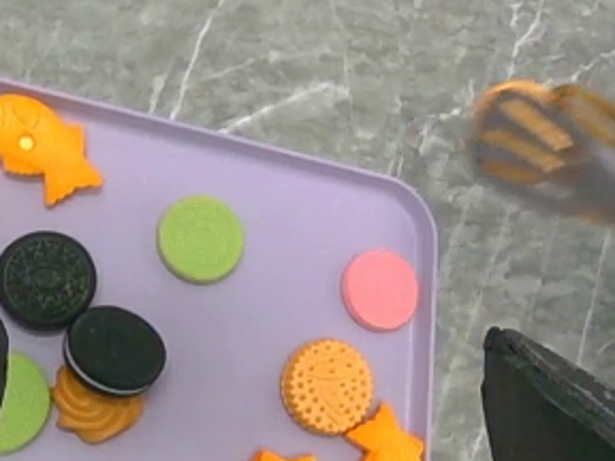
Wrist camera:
Which is the far one, the purple tray at [235, 184] or pixel [605, 421]?
purple tray at [235, 184]
Tell me the distance between the camera and pixel [552, 449]. Answer in mm. Number only.
113
Report the point-to-point distance between the purple tray at [235, 184] and pixel [1, 306]. Answer in mm. Number only.
137
Where along the depth axis is pixel [97, 182], counting from the camera? Answer in mm. Number only.
402
Say which is nearer to the lens: pixel [1, 306] or pixel [336, 389].
pixel [1, 306]
Where along the depth axis is pixel [216, 267], counting from the camera? Answer in mm. Number only.
419
What's the depth of pixel [308, 295] in this frame? Answer in mm. Number only.
443
